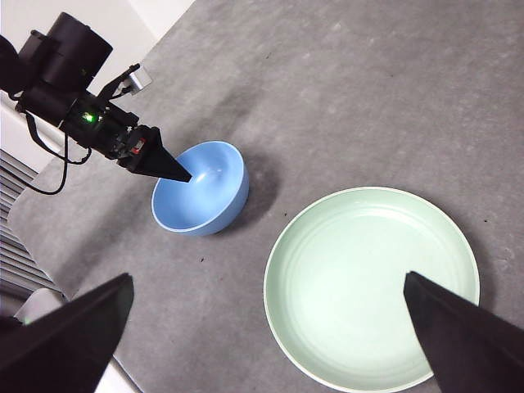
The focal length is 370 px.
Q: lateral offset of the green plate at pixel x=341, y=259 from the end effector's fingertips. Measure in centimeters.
It comes to 8 centimeters to the right.
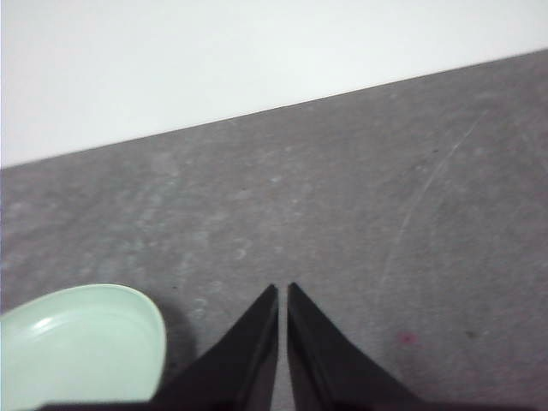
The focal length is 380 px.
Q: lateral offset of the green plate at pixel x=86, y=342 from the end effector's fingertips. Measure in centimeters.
It comes to 15 centimeters to the left.
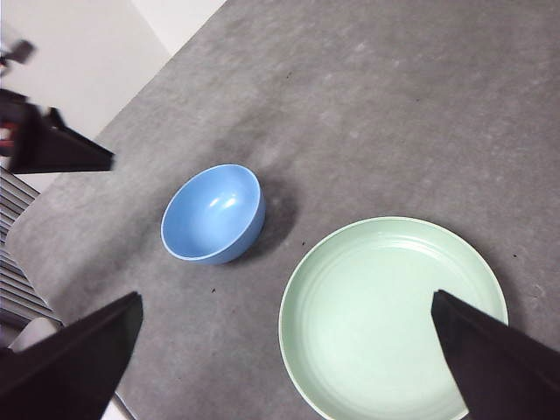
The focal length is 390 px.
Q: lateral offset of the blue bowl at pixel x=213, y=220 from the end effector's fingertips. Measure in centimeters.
It comes to 10 centimeters to the left.
